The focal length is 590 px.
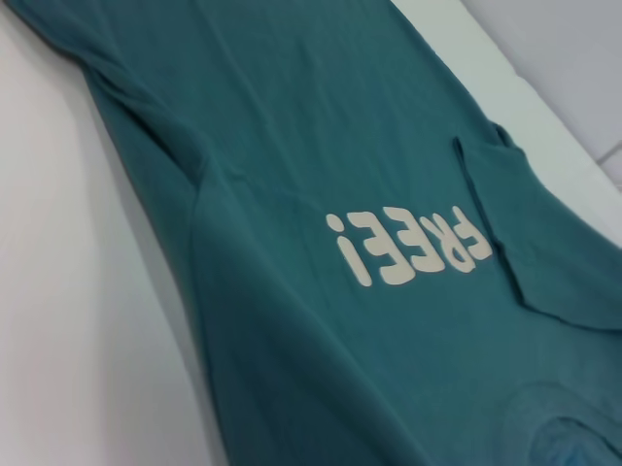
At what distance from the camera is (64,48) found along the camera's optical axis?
0.301 meters

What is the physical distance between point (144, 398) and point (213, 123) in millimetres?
180

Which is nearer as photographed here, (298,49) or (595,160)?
(298,49)

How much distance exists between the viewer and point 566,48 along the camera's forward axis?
866 mm

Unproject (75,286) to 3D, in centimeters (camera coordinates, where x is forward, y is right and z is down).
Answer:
(22.5, -8.6, 1.9)

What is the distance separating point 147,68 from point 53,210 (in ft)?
0.429

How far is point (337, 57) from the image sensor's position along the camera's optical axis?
49.9cm

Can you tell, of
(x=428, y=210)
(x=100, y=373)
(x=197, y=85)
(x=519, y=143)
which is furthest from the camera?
(x=519, y=143)

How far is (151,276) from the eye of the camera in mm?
249

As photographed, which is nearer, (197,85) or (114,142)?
(114,142)

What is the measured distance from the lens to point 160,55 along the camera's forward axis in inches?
13.99

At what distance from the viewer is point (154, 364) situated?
0.735ft

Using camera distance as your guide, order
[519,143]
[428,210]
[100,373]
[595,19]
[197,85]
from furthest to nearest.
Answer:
[595,19] > [519,143] > [428,210] > [197,85] > [100,373]

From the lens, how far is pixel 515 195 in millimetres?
530

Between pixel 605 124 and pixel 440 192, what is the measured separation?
51.0cm

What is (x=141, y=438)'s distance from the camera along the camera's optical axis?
8.00 inches

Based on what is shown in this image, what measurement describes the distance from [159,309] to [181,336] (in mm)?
14

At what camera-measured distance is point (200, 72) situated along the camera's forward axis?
14.53 inches

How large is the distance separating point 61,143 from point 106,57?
72 millimetres

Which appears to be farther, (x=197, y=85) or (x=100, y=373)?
(x=197, y=85)

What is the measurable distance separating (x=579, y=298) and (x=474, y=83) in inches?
13.29

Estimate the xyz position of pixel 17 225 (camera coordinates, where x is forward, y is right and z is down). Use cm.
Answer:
(22.6, -10.9, -0.4)

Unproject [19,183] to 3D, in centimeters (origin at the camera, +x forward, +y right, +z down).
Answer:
(23.9, -11.4, -2.1)
